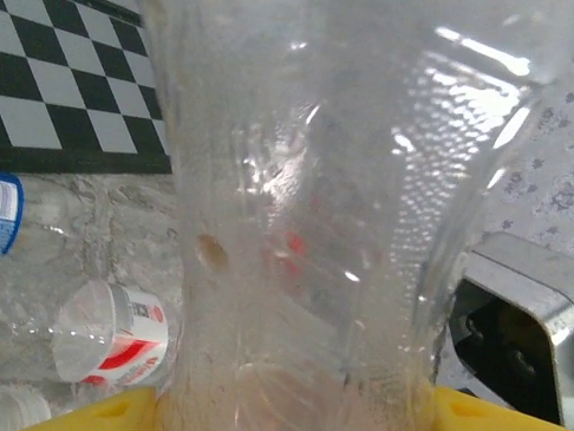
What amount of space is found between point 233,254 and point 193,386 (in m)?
0.02

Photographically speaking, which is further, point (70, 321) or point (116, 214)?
point (116, 214)

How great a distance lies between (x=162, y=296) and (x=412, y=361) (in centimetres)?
38.0

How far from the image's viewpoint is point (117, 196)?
435 mm

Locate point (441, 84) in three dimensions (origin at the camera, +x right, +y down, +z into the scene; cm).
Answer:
(2.6, -2.2, 8.1)

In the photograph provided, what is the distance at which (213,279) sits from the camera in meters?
0.08

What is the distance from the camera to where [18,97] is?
0.34 meters

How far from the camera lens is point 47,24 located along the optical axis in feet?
1.30

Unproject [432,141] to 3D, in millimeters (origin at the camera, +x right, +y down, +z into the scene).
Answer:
(25, -13, 80)

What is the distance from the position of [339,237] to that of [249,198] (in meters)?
0.02

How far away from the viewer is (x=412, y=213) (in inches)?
3.07

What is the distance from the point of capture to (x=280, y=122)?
0.253 feet

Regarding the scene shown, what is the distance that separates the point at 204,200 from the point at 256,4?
0.03 m

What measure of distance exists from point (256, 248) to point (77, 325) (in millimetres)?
269

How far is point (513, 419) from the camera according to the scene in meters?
0.07

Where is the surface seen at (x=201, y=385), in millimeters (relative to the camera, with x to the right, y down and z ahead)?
(-14, 28, 74)

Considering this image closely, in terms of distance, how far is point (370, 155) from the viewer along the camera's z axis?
3.04 inches

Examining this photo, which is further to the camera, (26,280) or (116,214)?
(116,214)

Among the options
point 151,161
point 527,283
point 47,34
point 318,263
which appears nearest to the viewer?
point 318,263

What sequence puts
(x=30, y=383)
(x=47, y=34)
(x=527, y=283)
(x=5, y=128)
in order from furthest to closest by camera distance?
(x=47, y=34), (x=5, y=128), (x=30, y=383), (x=527, y=283)

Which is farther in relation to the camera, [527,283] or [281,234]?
[527,283]

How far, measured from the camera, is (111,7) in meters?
0.49
